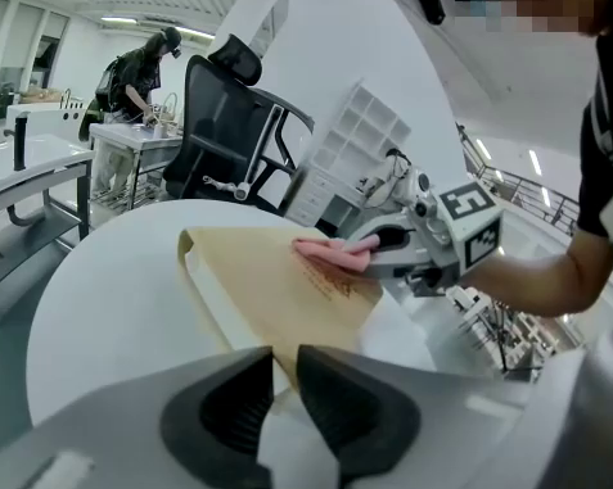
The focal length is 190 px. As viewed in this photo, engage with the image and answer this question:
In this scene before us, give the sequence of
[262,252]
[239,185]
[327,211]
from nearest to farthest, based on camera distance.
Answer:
[262,252] < [239,185] < [327,211]

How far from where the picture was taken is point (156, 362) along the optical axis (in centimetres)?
10.0

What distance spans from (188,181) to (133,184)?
0.74m

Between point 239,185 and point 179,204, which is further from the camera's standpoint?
point 239,185

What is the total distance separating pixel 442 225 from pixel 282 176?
4.553 ft

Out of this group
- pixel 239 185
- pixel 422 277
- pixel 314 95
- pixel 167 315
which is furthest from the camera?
pixel 314 95

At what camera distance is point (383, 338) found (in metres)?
0.28

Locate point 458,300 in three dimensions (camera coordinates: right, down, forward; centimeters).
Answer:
(421.9, 151.4, 460.6)

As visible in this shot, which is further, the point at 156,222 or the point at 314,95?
the point at 314,95

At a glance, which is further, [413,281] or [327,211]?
[327,211]

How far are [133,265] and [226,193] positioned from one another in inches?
37.82

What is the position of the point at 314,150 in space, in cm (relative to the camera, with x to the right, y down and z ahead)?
(11.9, -124.6, 244.6)

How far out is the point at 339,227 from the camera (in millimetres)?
3031

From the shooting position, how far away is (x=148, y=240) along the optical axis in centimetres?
17.3

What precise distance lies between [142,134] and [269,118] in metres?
0.90

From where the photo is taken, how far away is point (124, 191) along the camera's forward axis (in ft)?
4.13

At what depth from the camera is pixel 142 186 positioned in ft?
4.87

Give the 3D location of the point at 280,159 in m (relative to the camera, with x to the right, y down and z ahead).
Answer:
(-0.181, -0.631, 1.361)

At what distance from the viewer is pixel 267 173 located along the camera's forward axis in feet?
3.79

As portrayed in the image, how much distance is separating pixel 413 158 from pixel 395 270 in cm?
318.7

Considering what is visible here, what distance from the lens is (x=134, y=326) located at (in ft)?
0.35

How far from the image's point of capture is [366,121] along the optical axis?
2.27 meters

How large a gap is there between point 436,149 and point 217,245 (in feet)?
11.95
